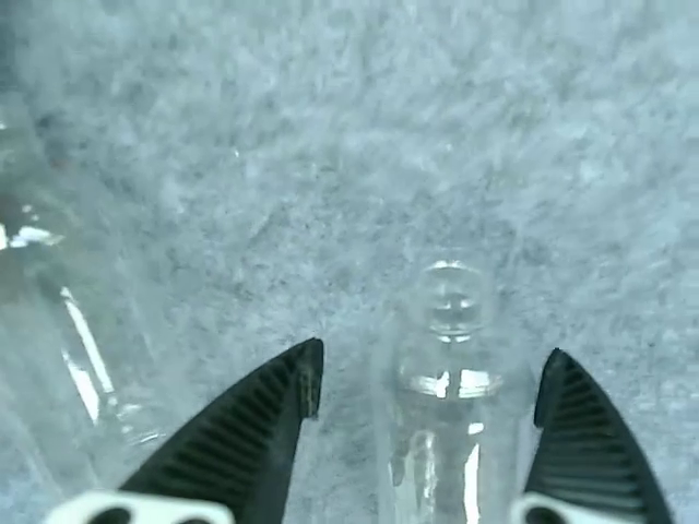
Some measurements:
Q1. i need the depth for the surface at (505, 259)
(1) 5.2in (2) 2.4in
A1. (1)

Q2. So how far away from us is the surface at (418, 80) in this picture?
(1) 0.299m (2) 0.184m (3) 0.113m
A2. (3)

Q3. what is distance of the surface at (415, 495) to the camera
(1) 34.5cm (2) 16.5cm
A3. (2)

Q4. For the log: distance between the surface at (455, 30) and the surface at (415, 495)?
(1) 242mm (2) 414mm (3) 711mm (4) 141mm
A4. (4)

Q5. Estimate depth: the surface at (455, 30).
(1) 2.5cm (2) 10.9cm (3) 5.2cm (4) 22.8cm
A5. (2)

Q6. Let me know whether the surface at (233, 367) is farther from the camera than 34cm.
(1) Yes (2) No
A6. (2)

